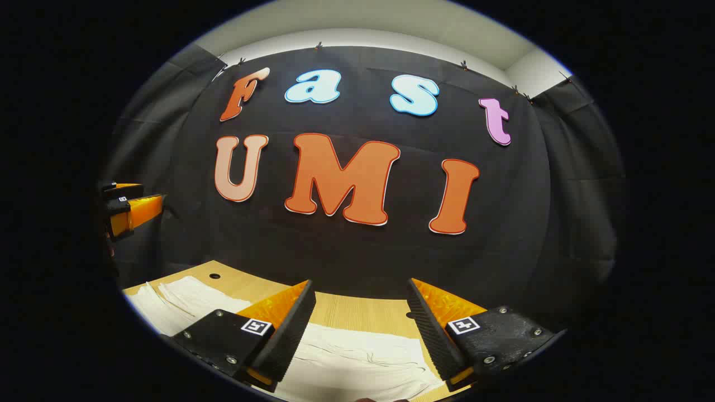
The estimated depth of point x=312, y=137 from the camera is 54.1 cm.
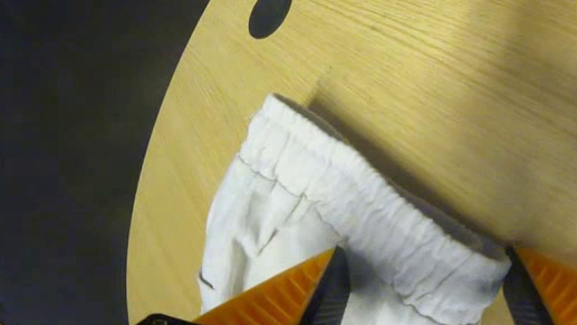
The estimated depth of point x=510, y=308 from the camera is 10.7 cm.
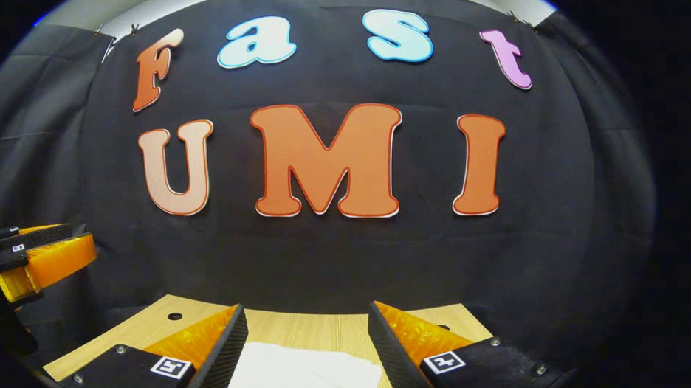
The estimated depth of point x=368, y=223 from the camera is 61.7 cm.
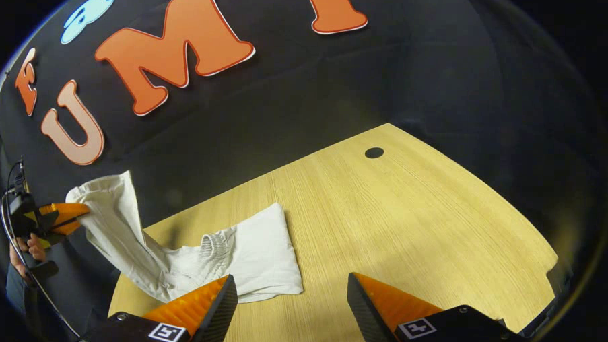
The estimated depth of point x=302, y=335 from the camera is 24.4 cm.
